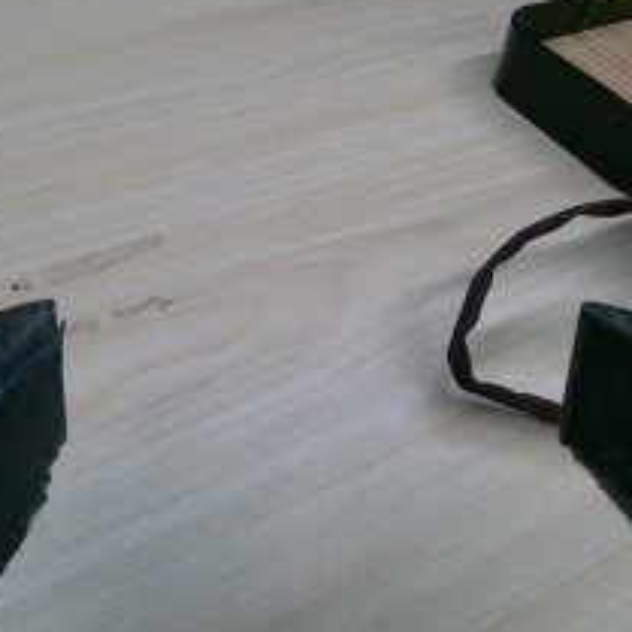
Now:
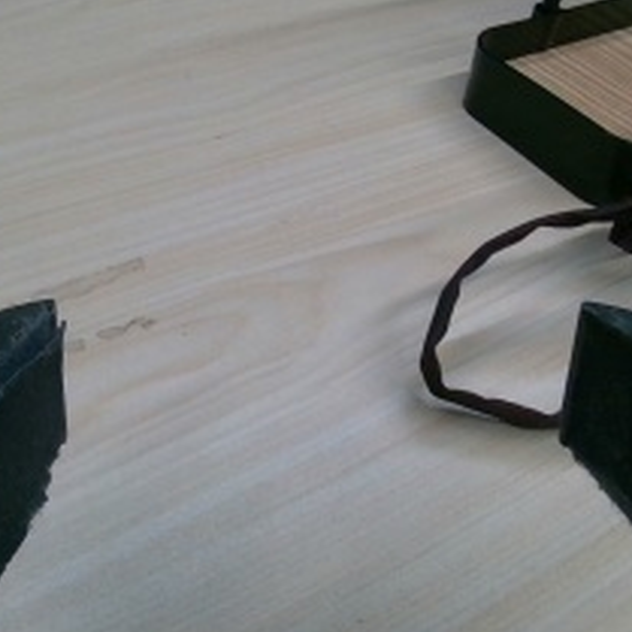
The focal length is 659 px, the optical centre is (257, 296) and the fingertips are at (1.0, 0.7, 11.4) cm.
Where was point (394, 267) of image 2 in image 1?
[421, 253]
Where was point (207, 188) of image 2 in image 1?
[227, 166]
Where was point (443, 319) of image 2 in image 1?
[474, 307]
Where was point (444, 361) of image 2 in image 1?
[474, 352]
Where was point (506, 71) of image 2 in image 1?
[542, 51]
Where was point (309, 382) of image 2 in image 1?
[332, 370]
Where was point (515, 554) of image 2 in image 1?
[544, 555]
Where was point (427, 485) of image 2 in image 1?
[454, 480]
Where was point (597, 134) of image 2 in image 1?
out of view
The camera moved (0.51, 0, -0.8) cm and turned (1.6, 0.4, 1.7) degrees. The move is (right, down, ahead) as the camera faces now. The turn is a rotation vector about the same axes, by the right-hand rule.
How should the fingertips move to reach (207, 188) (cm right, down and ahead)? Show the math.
Match in image 1: (227, 166)
Lens distortion: small
Corrected for the turn = (227, 166) rotated by (-1.6, -0.4, -1.7) degrees = (219, 186)
Shift in x = 219 - 207 = 12 px
Pixels from centre = 219 - 257 = -38 px
Depth = (focal length * move right - pixels from centre * move ahead) / shift = (659 * 0.51 - (-38) * (-0.8)) / 12 = (336.09 - 30.4) / 12 = 305.69 / 12 = 25.5 cm
Right of the camera = (x - centre x) * depth / focal length = (207 - 257) * 25.5 / 659 = -1.9 cm
Down from the camera = (y - centre y) * depth / focal length = (188 - 296) * 25.5 / 659 = -4.2 cm
From the fingertips = (right, down, depth) - fingertips = (-1.9, -4.2, 25.5) - (1.0, 0.7, 11.4) = (-2.9, -4.9, 14.1) cm
Between the fingers? no
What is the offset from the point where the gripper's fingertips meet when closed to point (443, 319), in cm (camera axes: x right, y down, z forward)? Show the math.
Match in image 1: (474, 307)
Lens distortion: small
Corrected for the turn = (474, 307) rotated by (-1.6, -0.4, -1.7) degrees = (470, 319)
Shift in x = 470 - 443 = 27 px
Pixels from centre = 470 - 257 = 213 px
Depth = (focal length * move right - pixels from centre * move ahead) / shift = (659 * 0.51 - 213 * (-0.8)) / 27 = (336.09 - (-170.4)) / 27 = 506.49 / 27 = 18.8 cm
Right of the camera = (x - centre x) * depth / focal length = (443 - 257) * 18.8 / 659 = 5.3 cm
Down from the camera = (y - centre y) * depth / focal length = (319 - 296) * 18.8 / 659 = 0.7 cm
From the fingertips = (right, down, depth) - fingertips = (5.3, 0.7, 18.8) - (1.0, 0.7, 11.4) = (4.3, 0.0, 7.4) cm
Between the fingers? no
